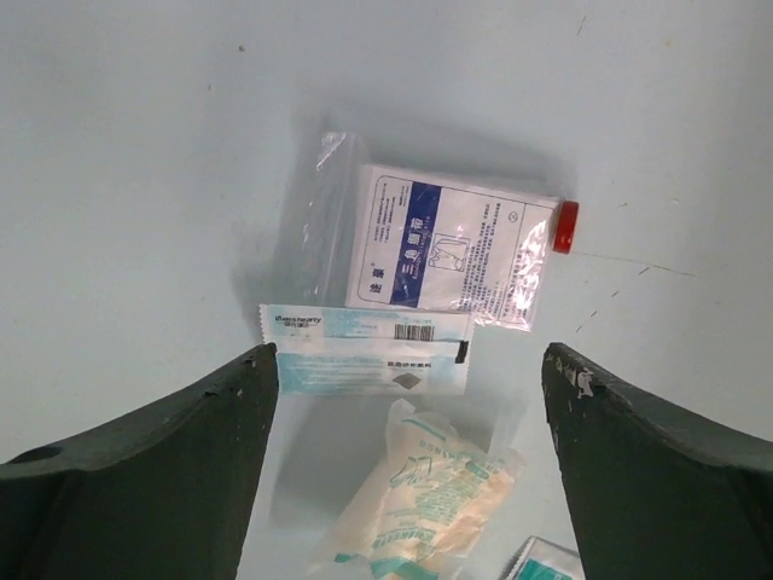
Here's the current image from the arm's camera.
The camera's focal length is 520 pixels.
Which direction, as seen by the camera, would carry the barcode packet seen at [354, 351] away from the red cap seen at [570, 208] rather than toward it: left or right?
=> Left
To swap the red cap seen at [570, 208] and the barcode packet seen at [354, 351], which way should someone at the camera slide the red cap seen at [570, 208], right or left?
=> Left
